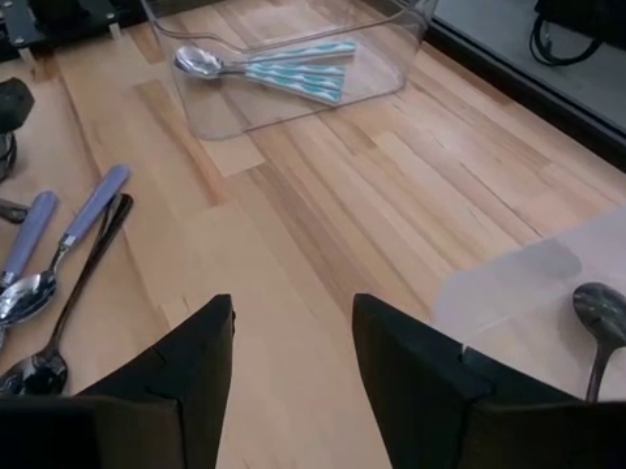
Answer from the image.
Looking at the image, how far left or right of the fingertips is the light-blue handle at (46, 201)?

Left 18.8 cm.

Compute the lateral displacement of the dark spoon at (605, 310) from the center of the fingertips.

Right 20.8 cm.

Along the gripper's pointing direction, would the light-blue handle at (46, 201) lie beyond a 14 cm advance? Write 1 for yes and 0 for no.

1

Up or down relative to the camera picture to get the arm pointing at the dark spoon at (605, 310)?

Down.

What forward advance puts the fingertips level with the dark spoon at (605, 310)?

13.4 cm.

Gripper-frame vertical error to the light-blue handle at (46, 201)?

Down 4.0 cm.

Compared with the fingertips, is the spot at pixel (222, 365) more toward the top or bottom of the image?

Bottom.

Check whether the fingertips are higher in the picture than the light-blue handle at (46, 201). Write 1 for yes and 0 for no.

0.

